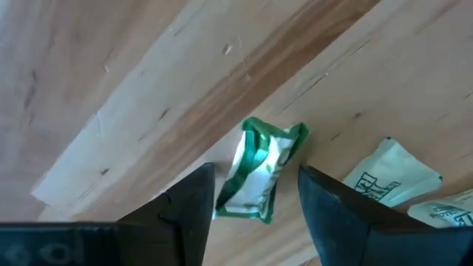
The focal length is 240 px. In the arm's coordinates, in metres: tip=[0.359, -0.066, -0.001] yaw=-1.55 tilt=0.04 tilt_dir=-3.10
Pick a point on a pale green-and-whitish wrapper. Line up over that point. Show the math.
Pale green-and-whitish wrapper: at (268, 145)
Spot straight below the gripper: (260, 177)
Error right in the picture: about 0.001 m
Error up in the picture: about 0.021 m
Picture right, in the arm's axes = (cos(yaw), sin(yaw)) = (cos(-1.55), sin(-1.55)) = (0.021, -1.000)
Picture up, in the arm's axes = (-sin(yaw), cos(yaw)) = (1.000, 0.021)
Move = error right * picture right + error up * picture up = 0.001 * (0.021, -1.000) + 0.021 * (1.000, 0.021) = (0.021, -0.001) m
New position = tip + move = (0.359, -0.066) + (0.021, -0.001) = (0.380, -0.067) m
Length of the move = sqrt(0.021^2 + (-0.001)^2) = 0.021 m
Lined up to begin with (within 0.02 m)? 0.021 >= 0.02, so no
